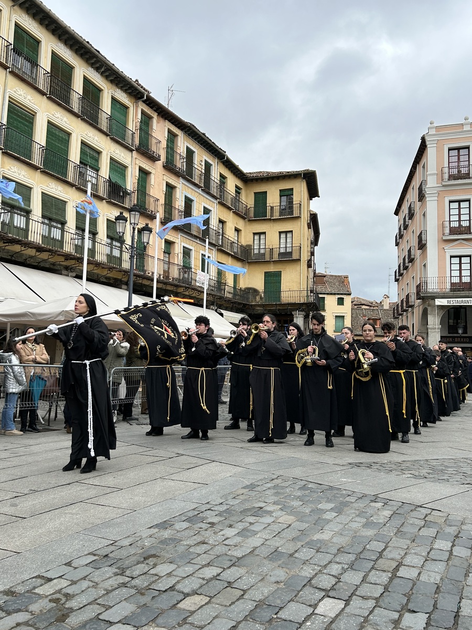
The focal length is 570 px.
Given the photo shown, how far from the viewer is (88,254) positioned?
23812 millimetres

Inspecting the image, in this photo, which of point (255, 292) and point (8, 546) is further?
point (255, 292)

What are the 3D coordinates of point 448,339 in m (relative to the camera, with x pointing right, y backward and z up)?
(14.11, -37.81, -1.66)

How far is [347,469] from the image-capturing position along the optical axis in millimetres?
6590

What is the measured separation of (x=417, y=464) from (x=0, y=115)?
18.9 metres

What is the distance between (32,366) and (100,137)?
1836 cm

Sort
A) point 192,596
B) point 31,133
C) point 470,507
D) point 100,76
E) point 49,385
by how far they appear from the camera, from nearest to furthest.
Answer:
point 192,596
point 470,507
point 49,385
point 31,133
point 100,76

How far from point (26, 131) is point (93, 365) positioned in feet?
58.3

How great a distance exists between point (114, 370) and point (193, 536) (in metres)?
6.97

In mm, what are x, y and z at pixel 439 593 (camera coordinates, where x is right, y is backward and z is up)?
(1157, -3229, -1580)

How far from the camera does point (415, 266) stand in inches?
1606

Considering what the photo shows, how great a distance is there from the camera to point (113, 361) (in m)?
11.2

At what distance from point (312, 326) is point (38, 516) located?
18.1ft

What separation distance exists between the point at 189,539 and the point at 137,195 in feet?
84.9

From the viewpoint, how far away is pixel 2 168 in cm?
1991

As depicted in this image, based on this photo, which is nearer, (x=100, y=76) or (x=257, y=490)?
(x=257, y=490)

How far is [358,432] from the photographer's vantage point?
8125mm

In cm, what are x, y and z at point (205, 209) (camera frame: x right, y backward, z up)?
(-191, -3534, 654)

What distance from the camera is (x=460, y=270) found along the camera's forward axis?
34969mm

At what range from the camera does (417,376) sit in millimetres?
10805

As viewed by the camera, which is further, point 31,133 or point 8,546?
point 31,133

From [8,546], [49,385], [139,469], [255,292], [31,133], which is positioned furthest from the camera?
[255,292]

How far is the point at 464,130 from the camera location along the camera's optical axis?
35500 millimetres
